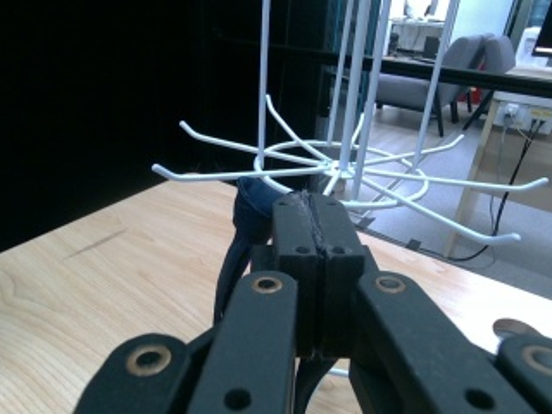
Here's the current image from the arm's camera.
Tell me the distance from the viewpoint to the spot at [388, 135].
3058 mm
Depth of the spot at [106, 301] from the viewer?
395 mm
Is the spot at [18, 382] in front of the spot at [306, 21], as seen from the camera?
Yes
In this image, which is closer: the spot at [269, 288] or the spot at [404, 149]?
The spot at [269, 288]
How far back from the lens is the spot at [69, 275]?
430 mm
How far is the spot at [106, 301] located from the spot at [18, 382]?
103 mm
